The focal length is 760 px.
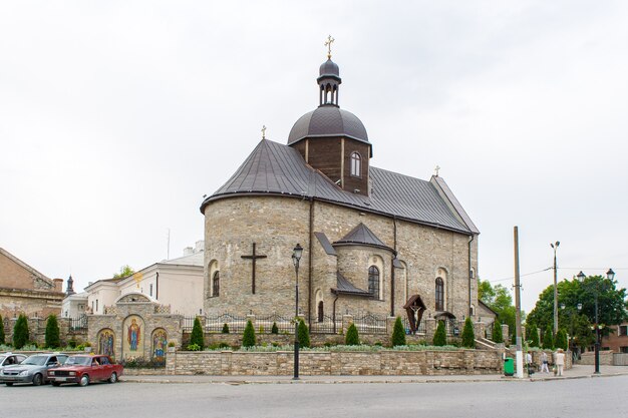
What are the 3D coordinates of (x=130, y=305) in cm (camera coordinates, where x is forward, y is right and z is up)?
(3167, -762, -401)

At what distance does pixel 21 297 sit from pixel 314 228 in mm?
21139

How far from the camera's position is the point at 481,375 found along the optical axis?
3262 cm

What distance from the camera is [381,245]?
40.7 m

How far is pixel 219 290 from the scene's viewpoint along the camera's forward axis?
3844cm

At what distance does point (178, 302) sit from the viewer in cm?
5253

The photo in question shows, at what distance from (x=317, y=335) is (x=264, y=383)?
9.20 m

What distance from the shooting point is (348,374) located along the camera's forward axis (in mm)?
30109

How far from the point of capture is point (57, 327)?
32.9 m

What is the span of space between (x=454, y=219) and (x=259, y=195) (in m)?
17.4

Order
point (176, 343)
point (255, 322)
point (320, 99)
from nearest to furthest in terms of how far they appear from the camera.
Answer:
point (176, 343)
point (255, 322)
point (320, 99)

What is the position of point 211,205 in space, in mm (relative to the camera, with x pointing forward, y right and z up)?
(39969, -5403, 158)

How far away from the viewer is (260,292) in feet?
123

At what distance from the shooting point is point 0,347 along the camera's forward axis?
1298 inches

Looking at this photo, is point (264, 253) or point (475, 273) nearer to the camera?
point (264, 253)

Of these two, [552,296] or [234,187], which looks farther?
[552,296]

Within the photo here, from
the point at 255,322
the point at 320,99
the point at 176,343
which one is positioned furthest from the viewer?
the point at 320,99

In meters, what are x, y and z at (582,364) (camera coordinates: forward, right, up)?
(51.78, 18.27, -10.59)

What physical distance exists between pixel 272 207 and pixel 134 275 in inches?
765

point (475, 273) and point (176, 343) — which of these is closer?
point (176, 343)

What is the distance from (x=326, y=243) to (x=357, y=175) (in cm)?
651

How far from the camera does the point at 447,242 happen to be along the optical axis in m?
48.7

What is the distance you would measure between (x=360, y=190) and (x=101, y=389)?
77.9ft
